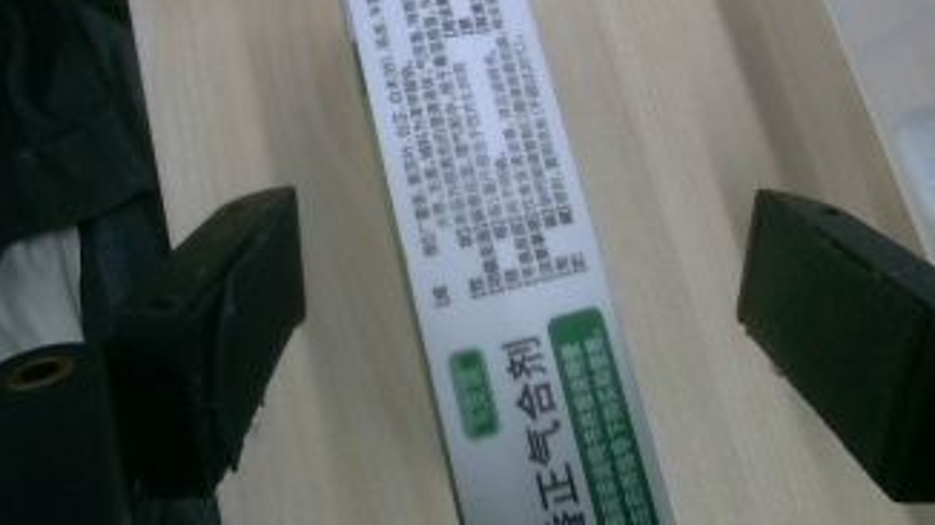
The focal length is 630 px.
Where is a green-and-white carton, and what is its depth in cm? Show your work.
Pixel: (489, 193)
Edges: (394, 202), (575, 161)
Span in the image = sqrt((575 - 394)**2 + (202 - 161)**2) = 186 px
Real span ~ 2.6 cm
Distance from the camera = focal length * real span / span in the image = 630 * 2.6 / 186 = 8.8 cm
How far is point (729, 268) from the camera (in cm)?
18.4
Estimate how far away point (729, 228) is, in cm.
18.6
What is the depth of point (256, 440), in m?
0.166
